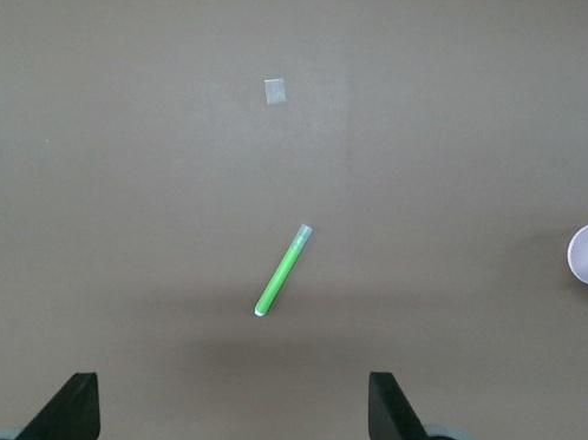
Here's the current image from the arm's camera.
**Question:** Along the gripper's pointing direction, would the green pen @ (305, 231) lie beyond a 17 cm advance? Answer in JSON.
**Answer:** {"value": true}

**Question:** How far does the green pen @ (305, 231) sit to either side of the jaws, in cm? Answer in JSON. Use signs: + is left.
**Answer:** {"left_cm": -6}

